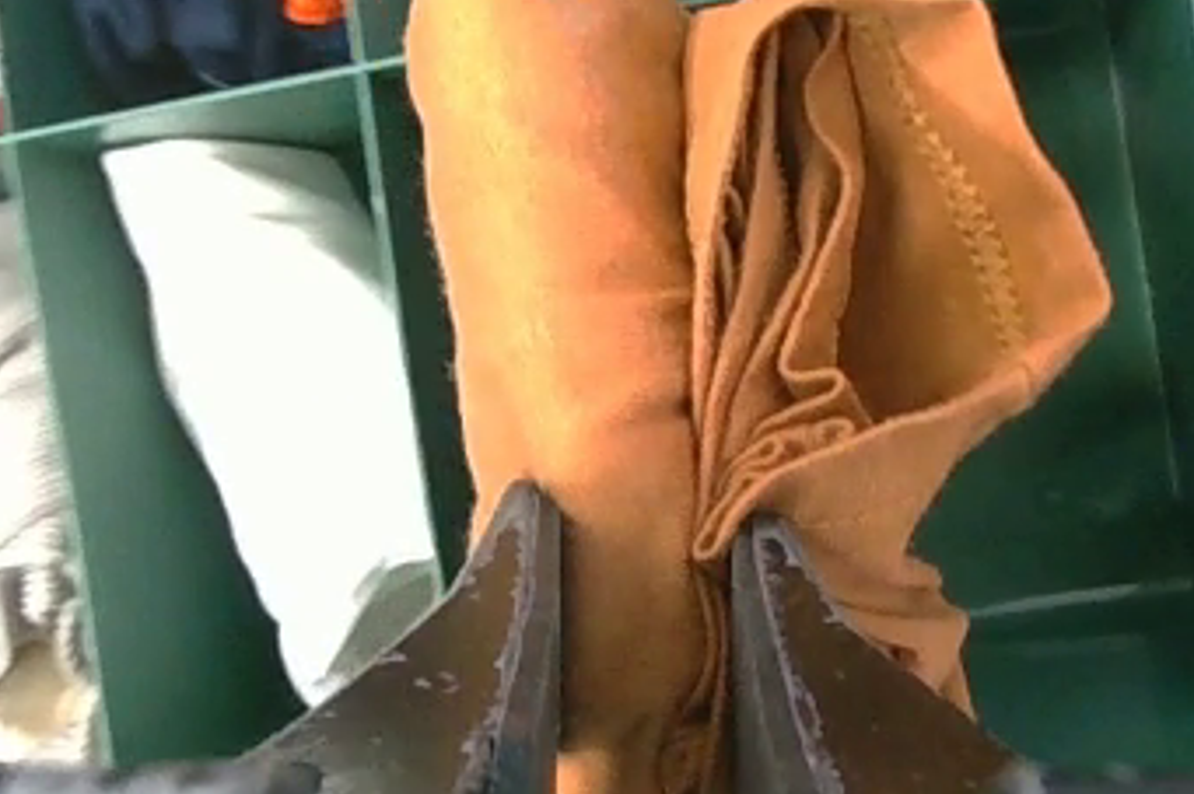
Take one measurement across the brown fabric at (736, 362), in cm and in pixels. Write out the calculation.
Real size ≈ 6.8 cm
Endpoints: (459, 404), (1107, 306)
Apparent size = √((1107 − 459)² + (404 − 306)²) = 655 px
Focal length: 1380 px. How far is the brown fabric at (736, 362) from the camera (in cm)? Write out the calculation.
Depth = focal length × real size / apparent size = 1380 × 6.8 / 655 = 14.3 cm
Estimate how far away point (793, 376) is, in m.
0.138
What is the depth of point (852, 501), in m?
0.136
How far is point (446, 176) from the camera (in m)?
0.148
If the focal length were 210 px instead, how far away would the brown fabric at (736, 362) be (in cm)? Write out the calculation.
Depth = focal length × real size / apparent size = 210 × 6.8 / 655 = 2.2 cm
